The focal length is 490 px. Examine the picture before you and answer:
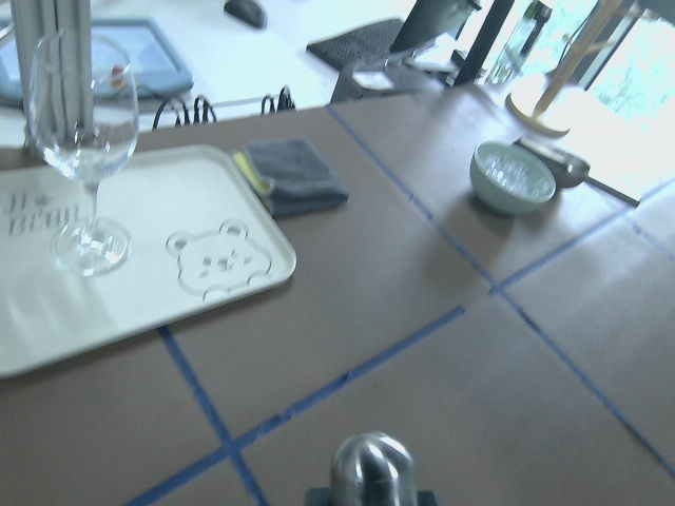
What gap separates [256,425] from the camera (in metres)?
0.415

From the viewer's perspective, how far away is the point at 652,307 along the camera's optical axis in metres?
0.693

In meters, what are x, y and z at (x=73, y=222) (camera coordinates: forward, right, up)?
(0.504, -0.272, 0.034)

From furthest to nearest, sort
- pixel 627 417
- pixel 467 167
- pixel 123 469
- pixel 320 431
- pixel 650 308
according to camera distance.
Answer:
pixel 467 167
pixel 650 308
pixel 627 417
pixel 320 431
pixel 123 469

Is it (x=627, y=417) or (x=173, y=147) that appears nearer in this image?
(x=627, y=417)

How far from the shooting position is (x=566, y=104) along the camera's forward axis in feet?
3.430

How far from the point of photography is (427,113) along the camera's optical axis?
0.892 metres

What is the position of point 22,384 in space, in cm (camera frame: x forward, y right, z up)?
(38.6, -24.9, -10.2)

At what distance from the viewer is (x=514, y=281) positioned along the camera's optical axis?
0.645 meters

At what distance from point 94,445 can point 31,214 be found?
257 millimetres

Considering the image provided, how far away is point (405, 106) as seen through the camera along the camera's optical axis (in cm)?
88.6

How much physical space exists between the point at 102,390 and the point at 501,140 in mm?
772

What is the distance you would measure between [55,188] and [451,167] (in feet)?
1.845

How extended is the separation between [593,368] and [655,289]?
9.43 inches

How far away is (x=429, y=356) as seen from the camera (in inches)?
20.44

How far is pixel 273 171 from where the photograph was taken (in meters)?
0.625

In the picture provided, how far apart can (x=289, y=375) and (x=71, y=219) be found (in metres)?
0.278

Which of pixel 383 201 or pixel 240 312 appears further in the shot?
pixel 383 201

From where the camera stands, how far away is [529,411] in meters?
0.511

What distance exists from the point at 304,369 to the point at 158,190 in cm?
27.6

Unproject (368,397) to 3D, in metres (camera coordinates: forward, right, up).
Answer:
(0.465, 0.029, -0.135)

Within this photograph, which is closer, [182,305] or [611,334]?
[182,305]

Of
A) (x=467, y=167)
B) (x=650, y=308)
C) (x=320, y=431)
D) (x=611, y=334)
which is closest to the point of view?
(x=320, y=431)
